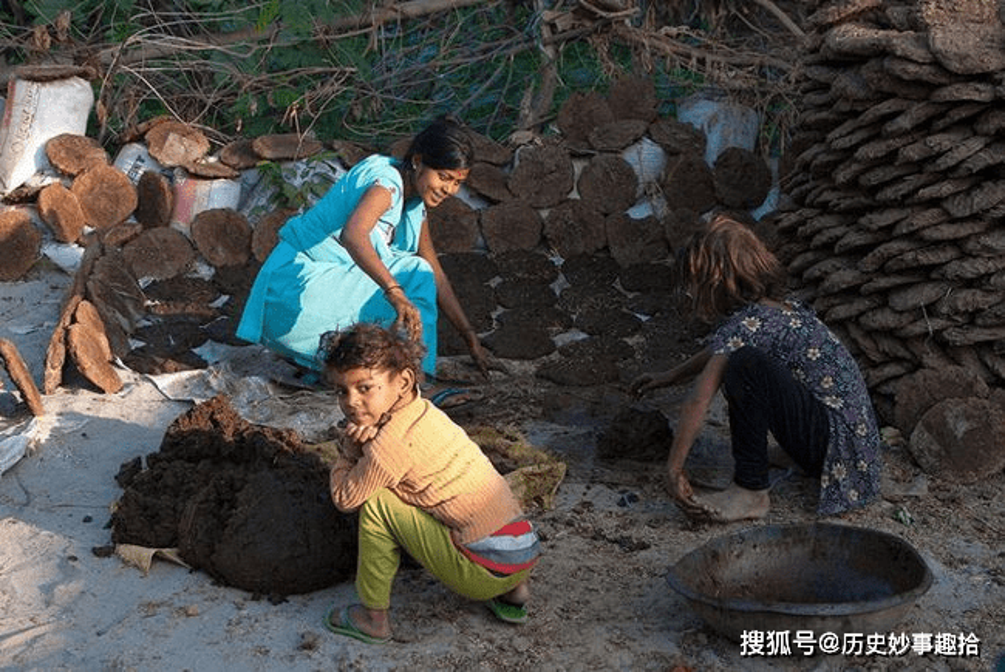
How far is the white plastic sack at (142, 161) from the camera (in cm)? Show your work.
Edge pixels: (132, 142), (167, 177)
Actual size ≈ 25.4 cm
Size in the image = √((167 − 132)² + (177 − 142)²) = 49 px
Focal length ≈ 1270 px
Distance from the camera = focal length × actual size ÷ size in the image = 1270 × 25.4 ÷ 49 = 658.3 cm
